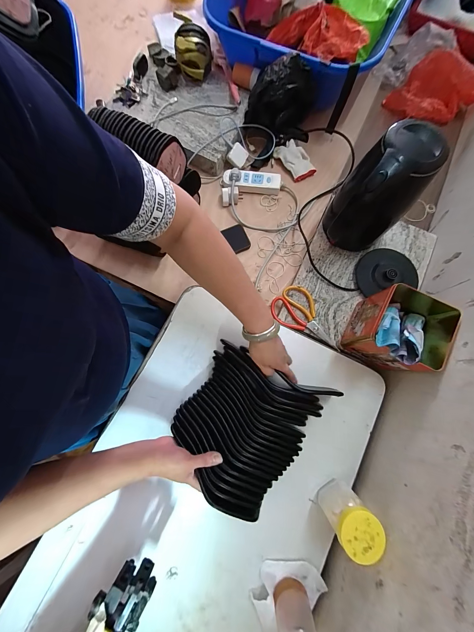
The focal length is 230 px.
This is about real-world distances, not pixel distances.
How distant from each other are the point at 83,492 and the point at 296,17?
1.173 metres

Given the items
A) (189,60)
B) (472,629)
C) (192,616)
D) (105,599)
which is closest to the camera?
(472,629)

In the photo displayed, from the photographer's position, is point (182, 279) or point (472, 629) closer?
point (472, 629)

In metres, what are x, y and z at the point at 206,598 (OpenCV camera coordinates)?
(-0.059, 0.548, 0.444)

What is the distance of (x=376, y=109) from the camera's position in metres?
0.856

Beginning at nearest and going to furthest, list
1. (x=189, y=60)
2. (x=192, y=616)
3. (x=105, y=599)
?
(x=105, y=599) < (x=192, y=616) < (x=189, y=60)

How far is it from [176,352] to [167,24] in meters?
1.094

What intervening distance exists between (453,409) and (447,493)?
0.120 metres

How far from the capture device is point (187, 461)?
400 millimetres

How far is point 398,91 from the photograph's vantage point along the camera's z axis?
0.766 meters

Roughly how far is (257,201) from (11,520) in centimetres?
79.4

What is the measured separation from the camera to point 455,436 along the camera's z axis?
350mm

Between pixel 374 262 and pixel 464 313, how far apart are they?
0.719 ft

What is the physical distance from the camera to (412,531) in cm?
34.1

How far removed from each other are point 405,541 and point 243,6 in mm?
1357

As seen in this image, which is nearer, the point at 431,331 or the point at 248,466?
the point at 248,466

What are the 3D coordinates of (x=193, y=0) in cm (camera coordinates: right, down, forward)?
(-15.7, -114.9, 83.4)

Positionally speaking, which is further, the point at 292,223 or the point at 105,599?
the point at 292,223

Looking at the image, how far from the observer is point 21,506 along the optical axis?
28.2 cm

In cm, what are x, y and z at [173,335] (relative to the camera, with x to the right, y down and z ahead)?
(-15.2, 4.6, 54.6)

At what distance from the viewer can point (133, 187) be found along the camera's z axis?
0.222 m

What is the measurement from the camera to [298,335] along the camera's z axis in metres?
0.547

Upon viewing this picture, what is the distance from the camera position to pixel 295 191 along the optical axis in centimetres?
68.7
